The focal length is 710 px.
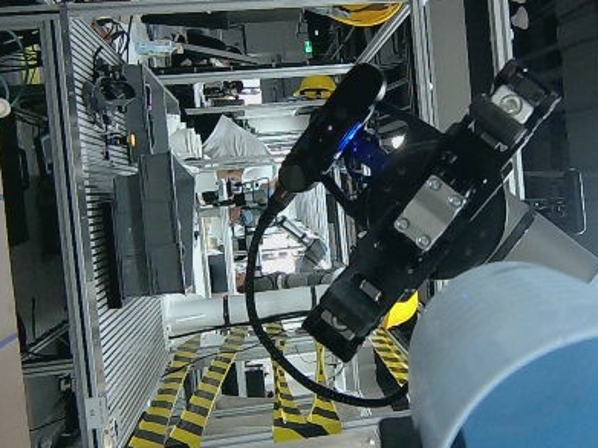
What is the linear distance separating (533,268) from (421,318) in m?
0.036

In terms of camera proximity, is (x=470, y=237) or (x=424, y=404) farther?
(x=470, y=237)

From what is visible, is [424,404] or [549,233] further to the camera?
[549,233]

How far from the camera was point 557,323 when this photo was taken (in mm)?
131

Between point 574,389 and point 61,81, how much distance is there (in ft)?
6.009

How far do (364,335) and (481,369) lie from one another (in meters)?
0.177

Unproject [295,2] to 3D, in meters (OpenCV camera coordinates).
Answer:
(-0.008, -0.583, 1.858)

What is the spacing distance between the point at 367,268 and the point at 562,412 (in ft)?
0.415

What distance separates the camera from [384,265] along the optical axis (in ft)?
1.024

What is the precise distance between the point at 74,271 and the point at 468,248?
63.34 inches

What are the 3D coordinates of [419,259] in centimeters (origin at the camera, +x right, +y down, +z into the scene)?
(5.4, 1.6, 31.4)

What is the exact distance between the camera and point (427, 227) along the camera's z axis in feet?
1.017

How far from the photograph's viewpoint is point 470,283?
187 mm

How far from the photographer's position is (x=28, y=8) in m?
1.842

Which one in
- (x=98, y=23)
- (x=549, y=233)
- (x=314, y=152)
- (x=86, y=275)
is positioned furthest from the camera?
(x=98, y=23)

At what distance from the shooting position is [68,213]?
184.1cm

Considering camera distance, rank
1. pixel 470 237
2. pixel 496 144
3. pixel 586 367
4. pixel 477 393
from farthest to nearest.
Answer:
pixel 470 237 → pixel 496 144 → pixel 586 367 → pixel 477 393

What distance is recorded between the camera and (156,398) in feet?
7.467

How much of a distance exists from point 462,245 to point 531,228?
0.144 meters

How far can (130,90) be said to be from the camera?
2.207 m

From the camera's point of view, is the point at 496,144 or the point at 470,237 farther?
the point at 470,237

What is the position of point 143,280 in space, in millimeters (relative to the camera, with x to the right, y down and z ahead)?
(-427, 155, 2008)

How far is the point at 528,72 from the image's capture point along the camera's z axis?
29.1 cm
